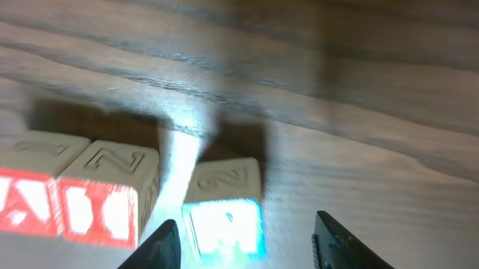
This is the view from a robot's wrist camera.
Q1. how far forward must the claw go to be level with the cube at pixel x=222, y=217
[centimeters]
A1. 1.3 centimetres

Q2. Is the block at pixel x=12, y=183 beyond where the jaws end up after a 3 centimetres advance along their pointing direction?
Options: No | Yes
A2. No

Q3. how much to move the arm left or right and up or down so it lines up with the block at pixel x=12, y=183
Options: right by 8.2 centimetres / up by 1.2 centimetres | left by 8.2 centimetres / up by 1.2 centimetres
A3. left by 8.2 centimetres / up by 1.2 centimetres

